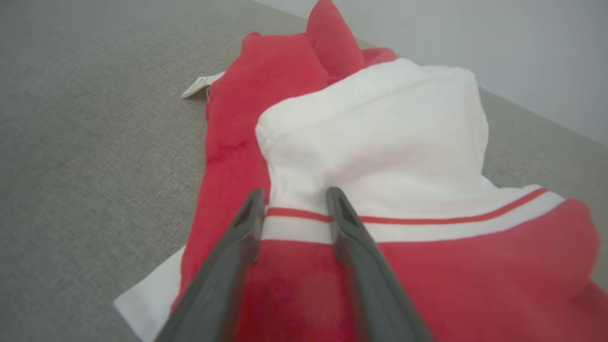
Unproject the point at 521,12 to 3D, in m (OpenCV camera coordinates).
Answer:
(0.321, -0.261, 0.323)

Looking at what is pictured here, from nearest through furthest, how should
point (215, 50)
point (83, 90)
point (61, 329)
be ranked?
point (61, 329), point (83, 90), point (215, 50)

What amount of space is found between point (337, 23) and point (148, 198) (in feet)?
0.603

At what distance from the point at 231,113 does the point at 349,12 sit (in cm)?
42.0

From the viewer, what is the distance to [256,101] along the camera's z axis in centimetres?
14.6

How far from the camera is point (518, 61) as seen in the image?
0.359 meters

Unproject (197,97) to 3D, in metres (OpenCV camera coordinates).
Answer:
(-0.077, -0.066, 0.167)

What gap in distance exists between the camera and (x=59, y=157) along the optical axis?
132mm

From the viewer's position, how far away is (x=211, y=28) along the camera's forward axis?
0.746ft

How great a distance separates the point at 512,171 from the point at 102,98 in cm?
29.6

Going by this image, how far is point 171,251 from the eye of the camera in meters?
0.111

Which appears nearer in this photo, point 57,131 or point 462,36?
point 57,131

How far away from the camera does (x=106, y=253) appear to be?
10.8 cm

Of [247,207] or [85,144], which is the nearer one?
[247,207]

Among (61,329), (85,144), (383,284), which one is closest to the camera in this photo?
(383,284)

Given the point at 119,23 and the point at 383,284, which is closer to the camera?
the point at 383,284

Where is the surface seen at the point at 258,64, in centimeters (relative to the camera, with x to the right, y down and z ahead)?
(-3.2, -8.5, 15.9)

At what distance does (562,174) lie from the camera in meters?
0.172

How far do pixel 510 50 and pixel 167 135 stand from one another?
503mm

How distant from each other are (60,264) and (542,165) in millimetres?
312

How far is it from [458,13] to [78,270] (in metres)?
0.538

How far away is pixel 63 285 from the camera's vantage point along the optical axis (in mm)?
98

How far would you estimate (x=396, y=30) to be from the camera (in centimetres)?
40.9
